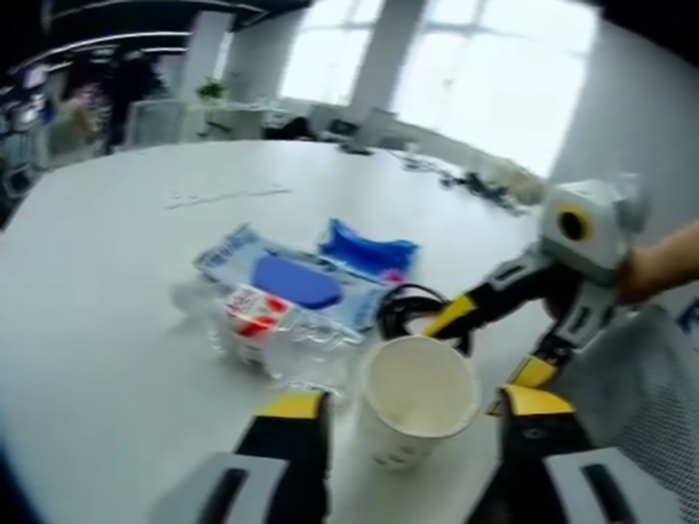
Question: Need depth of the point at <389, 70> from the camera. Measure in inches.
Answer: approx. 102.2 inches

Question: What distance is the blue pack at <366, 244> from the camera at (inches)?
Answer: approx. 15.9 inches

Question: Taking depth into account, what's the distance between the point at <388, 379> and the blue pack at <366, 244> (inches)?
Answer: approx. 10.0 inches

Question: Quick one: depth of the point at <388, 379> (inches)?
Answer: approx. 6.7 inches

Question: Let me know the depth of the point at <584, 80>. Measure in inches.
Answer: approx. 52.6 inches

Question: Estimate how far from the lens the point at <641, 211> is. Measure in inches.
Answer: approx. 4.7 inches

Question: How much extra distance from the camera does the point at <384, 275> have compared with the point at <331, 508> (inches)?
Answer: approx. 9.7 inches

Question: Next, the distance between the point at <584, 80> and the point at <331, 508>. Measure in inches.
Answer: approx. 104.7 inches

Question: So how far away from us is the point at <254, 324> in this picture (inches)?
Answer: approx. 7.7 inches

